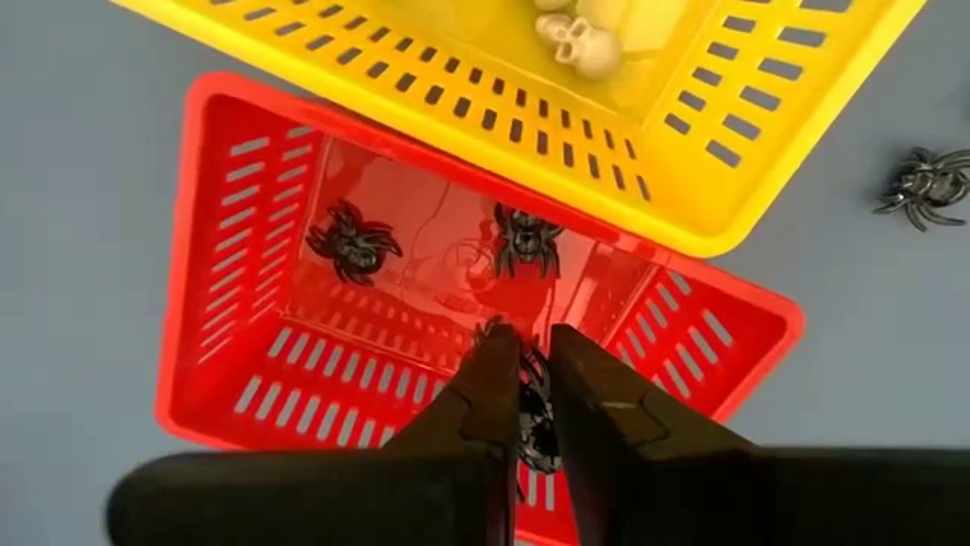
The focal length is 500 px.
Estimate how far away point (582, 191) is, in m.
0.11
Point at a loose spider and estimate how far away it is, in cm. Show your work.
Location: (926, 182)
Endpoints: (921, 229), (924, 147)
Size in pixels = √((924 − 921)² + (229 − 147)²) = 82 px
Real size ≈ 2.7 cm
Distance from the camera = focal length × real size ÷ size in pixels = 500 × 2.7 ÷ 82 = 16.5 cm
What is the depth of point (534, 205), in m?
0.11
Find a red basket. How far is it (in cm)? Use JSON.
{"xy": [228, 260], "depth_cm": 14.1}
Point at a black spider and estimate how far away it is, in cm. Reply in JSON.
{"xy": [532, 411], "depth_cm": 10.3}
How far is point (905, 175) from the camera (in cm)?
15.7
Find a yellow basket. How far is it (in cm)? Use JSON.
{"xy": [728, 182], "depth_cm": 11.5}
